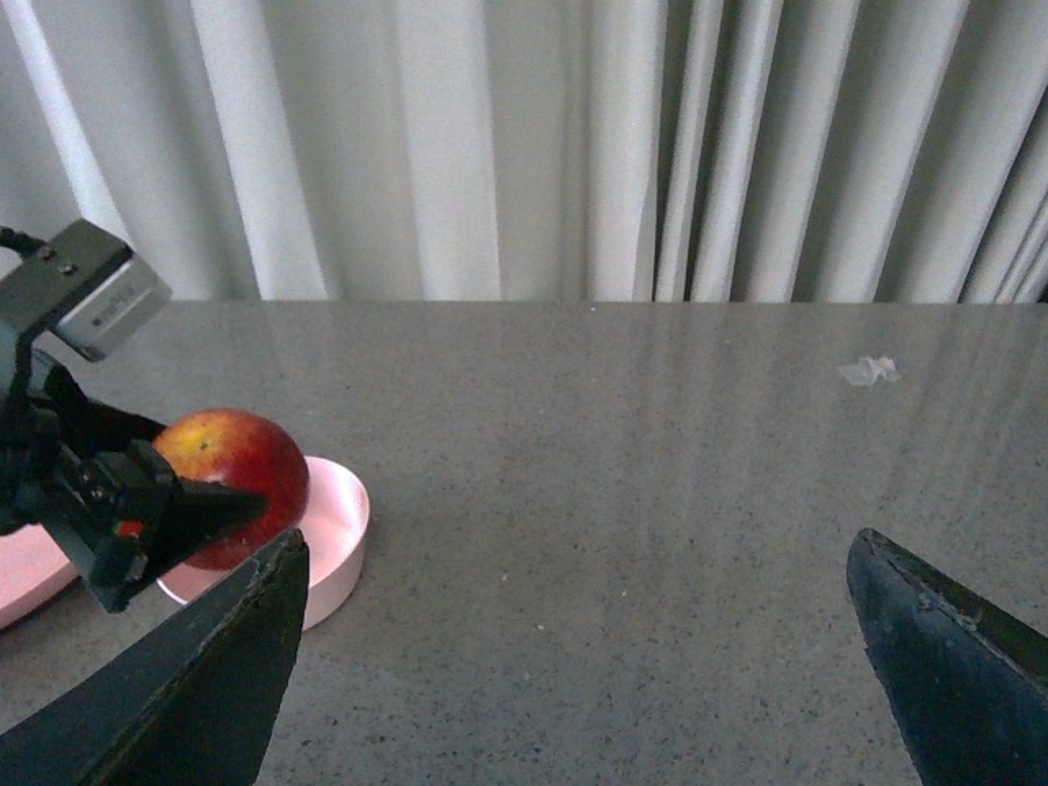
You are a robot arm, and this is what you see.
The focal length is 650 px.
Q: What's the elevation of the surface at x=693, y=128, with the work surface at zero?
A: Its height is 18.5 centimeters.
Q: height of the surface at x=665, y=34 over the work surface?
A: Its height is 26.2 centimeters.
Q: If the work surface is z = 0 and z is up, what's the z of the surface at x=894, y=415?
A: It's 0.0 centimeters up.
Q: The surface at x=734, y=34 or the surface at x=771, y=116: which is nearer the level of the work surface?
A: The surface at x=771, y=116 is lower.
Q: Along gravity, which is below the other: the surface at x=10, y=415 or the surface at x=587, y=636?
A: It's the surface at x=587, y=636.
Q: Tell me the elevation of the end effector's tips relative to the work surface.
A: I'd estimate 23.2 centimeters.
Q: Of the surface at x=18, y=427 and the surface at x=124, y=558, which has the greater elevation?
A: The surface at x=18, y=427 is higher.
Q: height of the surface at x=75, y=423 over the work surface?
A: It's 15.3 centimeters up.
